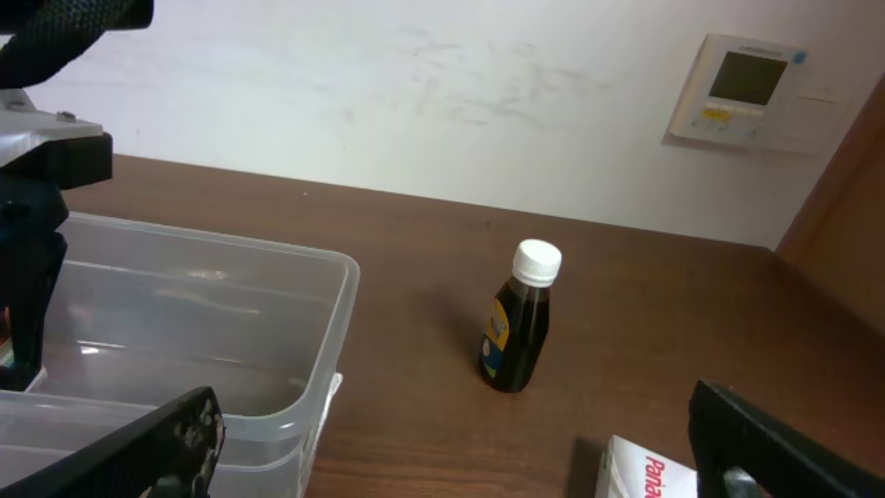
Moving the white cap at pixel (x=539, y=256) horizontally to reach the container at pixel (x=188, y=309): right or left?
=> left
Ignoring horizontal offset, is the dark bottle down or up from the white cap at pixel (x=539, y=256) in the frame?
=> down
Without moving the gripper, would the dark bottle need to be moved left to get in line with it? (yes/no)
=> yes
